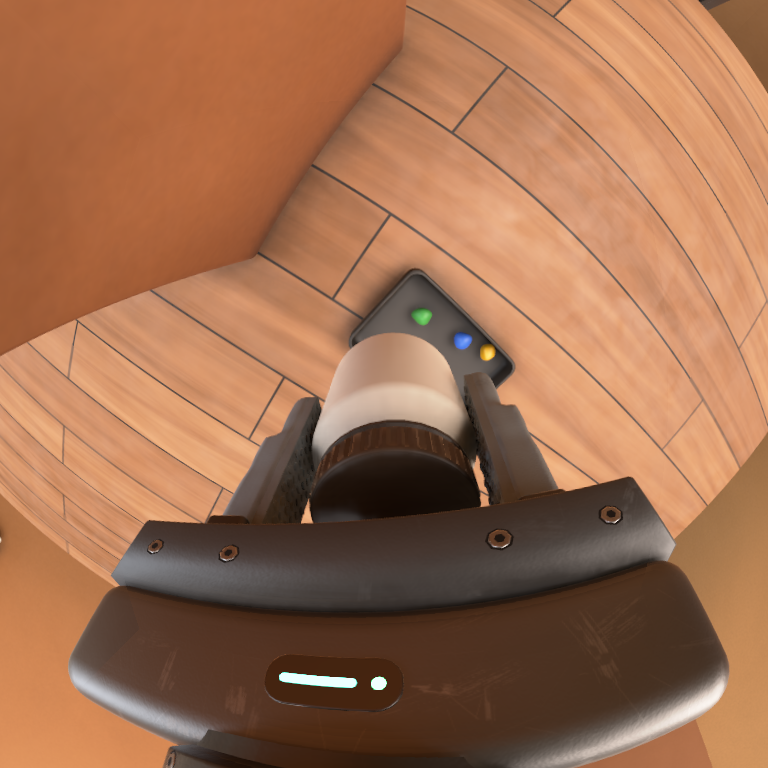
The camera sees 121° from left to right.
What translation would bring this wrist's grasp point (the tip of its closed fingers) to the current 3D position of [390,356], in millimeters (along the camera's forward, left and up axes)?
(-15, 1, 20)

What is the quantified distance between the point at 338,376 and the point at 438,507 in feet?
0.229

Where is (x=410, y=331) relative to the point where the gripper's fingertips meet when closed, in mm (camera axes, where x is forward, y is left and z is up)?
(166, -20, 56)

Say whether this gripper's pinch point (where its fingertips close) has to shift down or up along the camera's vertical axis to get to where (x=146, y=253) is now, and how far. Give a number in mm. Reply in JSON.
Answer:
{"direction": "up", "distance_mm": 66}

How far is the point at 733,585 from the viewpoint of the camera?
1.420ft

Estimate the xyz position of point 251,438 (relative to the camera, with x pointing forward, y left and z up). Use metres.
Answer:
(0.372, 0.144, -0.059)

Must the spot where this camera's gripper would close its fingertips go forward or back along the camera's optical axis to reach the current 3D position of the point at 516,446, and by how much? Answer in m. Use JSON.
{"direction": "back", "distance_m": 0.058}

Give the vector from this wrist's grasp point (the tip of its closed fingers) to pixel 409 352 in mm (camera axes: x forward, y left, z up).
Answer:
(-9, -6, 22)

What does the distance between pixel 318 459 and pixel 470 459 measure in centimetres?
5.2

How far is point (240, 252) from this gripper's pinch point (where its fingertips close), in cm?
18.1

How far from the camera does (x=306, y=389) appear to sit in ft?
1.137

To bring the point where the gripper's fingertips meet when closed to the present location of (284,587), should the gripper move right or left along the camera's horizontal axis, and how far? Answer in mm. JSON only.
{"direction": "left", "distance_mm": 21}

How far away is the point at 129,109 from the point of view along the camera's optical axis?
0.207 ft

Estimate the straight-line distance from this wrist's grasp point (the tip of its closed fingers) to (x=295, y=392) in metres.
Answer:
0.216

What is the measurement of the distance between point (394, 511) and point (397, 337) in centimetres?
8.3

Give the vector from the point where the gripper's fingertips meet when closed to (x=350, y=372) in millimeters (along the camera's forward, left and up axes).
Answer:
(-16, 16, 14)

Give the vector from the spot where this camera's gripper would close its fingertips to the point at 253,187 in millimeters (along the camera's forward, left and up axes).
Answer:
(36, 83, 129)

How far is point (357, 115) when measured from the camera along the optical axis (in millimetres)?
243

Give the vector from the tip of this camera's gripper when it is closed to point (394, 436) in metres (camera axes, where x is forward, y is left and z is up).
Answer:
(-0.056, 0.001, -0.005)

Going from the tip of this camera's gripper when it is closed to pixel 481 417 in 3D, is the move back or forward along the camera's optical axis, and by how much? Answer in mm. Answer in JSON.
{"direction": "back", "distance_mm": 39}
